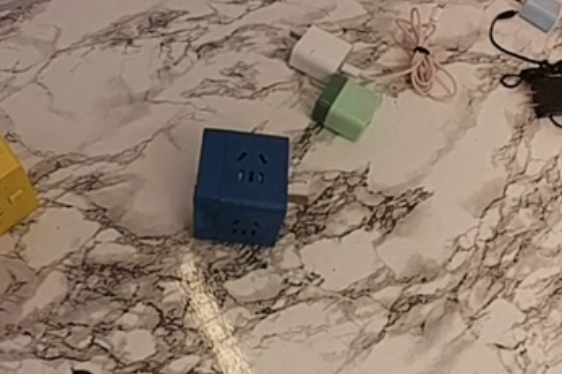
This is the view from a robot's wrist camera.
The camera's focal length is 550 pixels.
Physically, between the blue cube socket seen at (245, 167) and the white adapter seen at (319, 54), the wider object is the blue cube socket.
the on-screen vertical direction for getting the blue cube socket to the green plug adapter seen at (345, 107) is up
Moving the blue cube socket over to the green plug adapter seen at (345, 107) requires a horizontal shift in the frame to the right.
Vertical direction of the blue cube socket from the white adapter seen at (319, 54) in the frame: down
